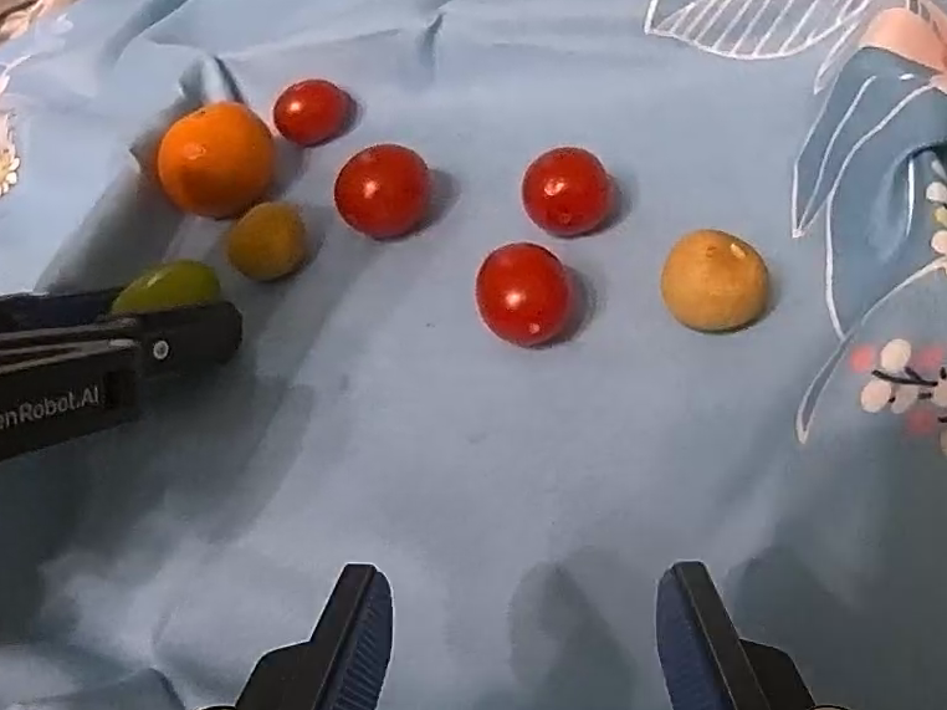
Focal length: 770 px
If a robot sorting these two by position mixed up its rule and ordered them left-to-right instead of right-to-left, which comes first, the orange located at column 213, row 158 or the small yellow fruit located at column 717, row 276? the orange
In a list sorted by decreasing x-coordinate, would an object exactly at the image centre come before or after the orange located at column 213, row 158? before
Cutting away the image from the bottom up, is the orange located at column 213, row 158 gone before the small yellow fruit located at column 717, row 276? no
